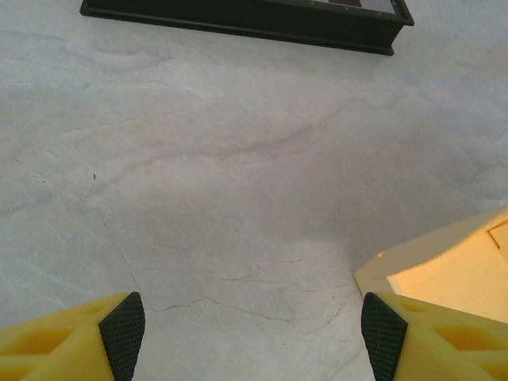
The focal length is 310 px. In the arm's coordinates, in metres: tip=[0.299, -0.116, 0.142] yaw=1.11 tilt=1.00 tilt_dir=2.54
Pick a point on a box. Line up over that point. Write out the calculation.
Box: pixel (444, 270)
Where the gripper would land: (210, 343)
Offset right in the image ≈ 0.187 m
Offset up in the image ≈ 0.055 m
Image right, in the arm's axes = (cos(yaw), sin(yaw)) = (cos(1.11), sin(1.11)) = (0.445, 0.896)
Image up, in the arm's axes = (-sin(yaw), cos(yaw)) = (-0.896, 0.445)
Move = offset right · image right + offset up · image up = 0.187 · (0.445, 0.896) + 0.055 · (-0.896, 0.445) = (0.034, 0.192) m
Target = tip + move = (0.299, -0.116) + (0.034, 0.192) = (0.333, 0.076) m
Distance to move = √(0.034² + 0.192²) = 0.195 m
Lined up before moving (within 0.02 m)? 0.195 ≥ 0.02, so no
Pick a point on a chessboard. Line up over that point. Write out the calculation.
Chessboard: pixel (238, 20)
Where the gripper would land: (210, 343)
Offset right in the image ≈ 0.008 m
Offset up in the image ≈ 0.311 m
Image right, in the arm's axes = (cos(yaw), sin(yaw)) = (cos(1.11), sin(1.11)) = (0.445, 0.896)
Image up, in the arm's axes = (-sin(yaw), cos(yaw)) = (-0.896, 0.445)
Move = offset right · image right + offset up · image up = 0.008 · (0.445, 0.896) + 0.311 · (-0.896, 0.445) = (-0.275, 0.146) m
Target = tip + move = (0.299, -0.116) + (-0.275, 0.146) = (0.024, 0.030) m
Distance to move = √((-0.275)² + 0.146²) = 0.311 m
Lined up before moving (within 0.02 m)? 0.311 ≥ 0.02, so no
